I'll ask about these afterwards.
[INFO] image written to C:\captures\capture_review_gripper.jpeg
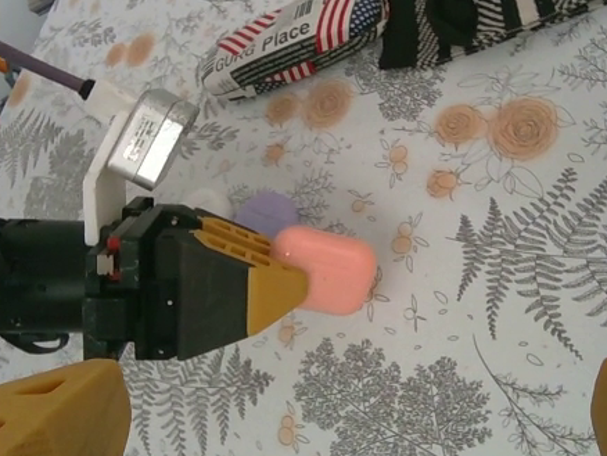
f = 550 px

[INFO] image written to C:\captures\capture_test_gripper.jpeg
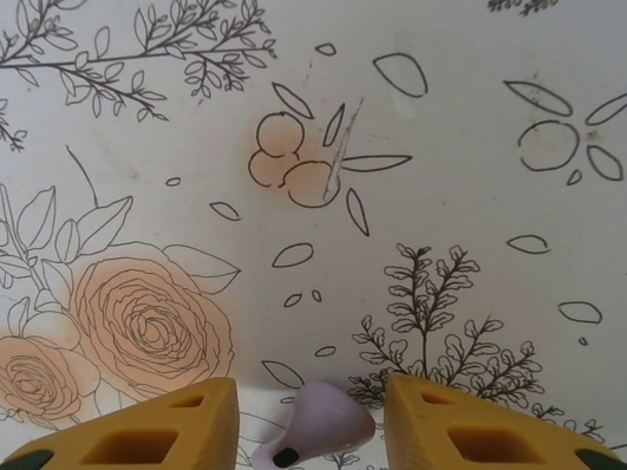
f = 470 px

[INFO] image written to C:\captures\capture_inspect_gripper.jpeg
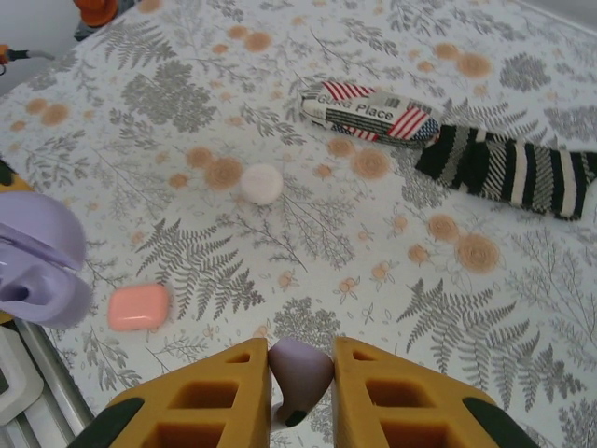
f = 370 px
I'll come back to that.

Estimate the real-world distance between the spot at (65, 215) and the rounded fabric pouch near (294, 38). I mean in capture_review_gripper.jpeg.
0.30 m.
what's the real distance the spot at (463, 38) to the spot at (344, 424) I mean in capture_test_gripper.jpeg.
0.07 m.
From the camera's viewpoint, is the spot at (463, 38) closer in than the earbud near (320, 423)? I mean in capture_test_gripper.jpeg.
Yes.
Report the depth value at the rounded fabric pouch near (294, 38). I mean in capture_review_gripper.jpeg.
0.39 m.
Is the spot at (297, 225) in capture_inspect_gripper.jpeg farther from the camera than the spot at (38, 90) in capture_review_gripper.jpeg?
No.
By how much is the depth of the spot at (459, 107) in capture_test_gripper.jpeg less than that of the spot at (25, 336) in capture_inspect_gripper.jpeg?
0.31 m.
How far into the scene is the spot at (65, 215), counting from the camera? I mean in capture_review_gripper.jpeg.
0.54 m.
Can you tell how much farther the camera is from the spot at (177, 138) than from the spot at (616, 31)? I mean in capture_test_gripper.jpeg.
0.02 m.
